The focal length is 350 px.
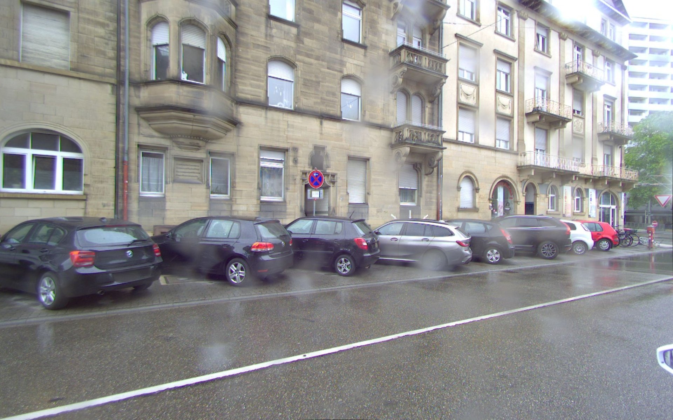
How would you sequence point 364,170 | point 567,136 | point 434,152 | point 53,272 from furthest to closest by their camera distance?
point 567,136 → point 434,152 → point 364,170 → point 53,272

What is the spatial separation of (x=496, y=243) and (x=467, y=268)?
2.17 metres

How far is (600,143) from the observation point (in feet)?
96.5

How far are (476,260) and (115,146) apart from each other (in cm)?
1283

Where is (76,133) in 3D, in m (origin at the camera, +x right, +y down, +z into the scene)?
(-8.27, -2.38, 10.86)

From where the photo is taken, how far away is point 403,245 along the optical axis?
10.7 meters

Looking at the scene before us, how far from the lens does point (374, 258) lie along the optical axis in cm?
963

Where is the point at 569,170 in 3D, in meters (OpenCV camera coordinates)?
(16.60, -2.90, 24.87)

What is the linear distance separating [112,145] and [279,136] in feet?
19.3

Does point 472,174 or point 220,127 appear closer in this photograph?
point 220,127

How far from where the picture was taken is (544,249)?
13.8 metres

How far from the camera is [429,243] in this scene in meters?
10.4

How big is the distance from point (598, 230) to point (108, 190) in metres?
21.3

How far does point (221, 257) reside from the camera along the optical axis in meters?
7.56

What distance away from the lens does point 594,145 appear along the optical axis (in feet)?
93.9

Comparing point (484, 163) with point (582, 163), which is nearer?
point (484, 163)

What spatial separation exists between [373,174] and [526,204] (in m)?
14.0

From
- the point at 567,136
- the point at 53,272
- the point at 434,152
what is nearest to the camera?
the point at 53,272

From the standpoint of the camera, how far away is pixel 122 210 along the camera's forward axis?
11.4m

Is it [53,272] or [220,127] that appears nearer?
[53,272]

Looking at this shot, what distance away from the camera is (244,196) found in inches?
535

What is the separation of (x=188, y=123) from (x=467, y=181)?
15680 millimetres

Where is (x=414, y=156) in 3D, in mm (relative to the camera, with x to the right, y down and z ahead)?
(3976, -2868, 18231)
